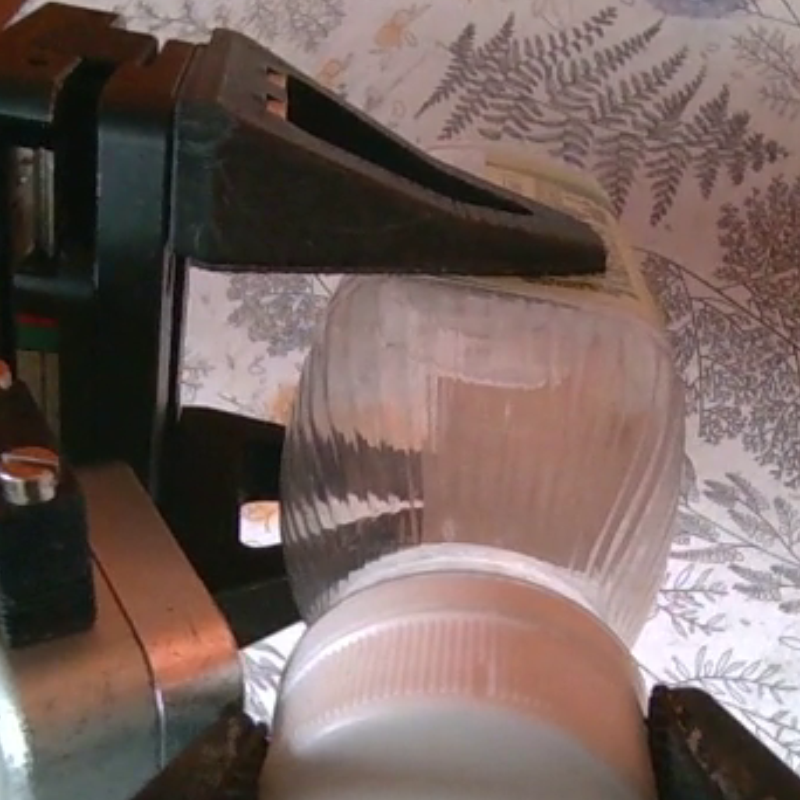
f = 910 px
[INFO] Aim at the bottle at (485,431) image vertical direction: up
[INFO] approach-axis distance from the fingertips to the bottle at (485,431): 0.04 m
